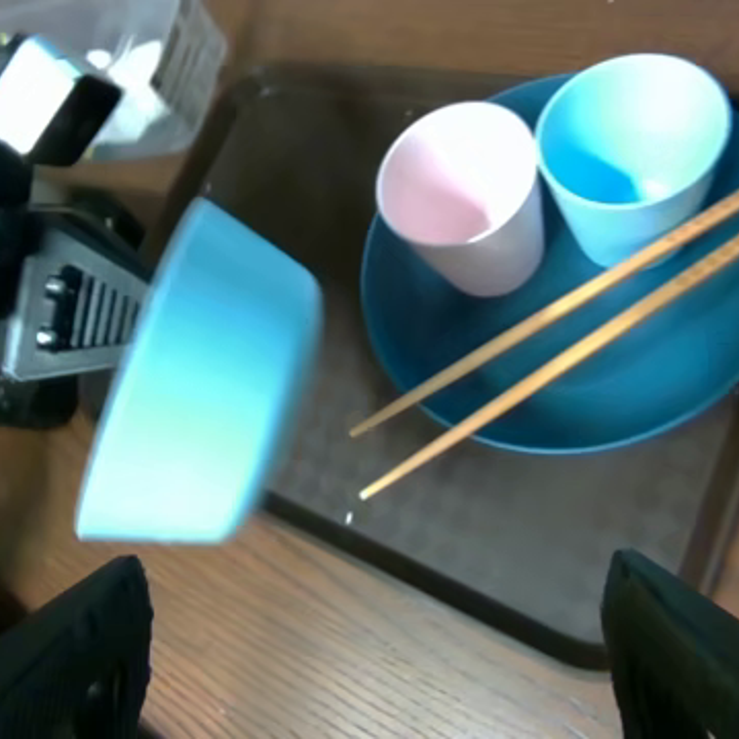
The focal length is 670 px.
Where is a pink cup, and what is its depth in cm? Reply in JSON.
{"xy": [456, 177], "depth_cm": 34.5}
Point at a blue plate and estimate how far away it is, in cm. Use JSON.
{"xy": [676, 366], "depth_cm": 31.6}
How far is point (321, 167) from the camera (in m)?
0.459
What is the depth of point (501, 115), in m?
0.305
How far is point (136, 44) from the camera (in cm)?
45.4
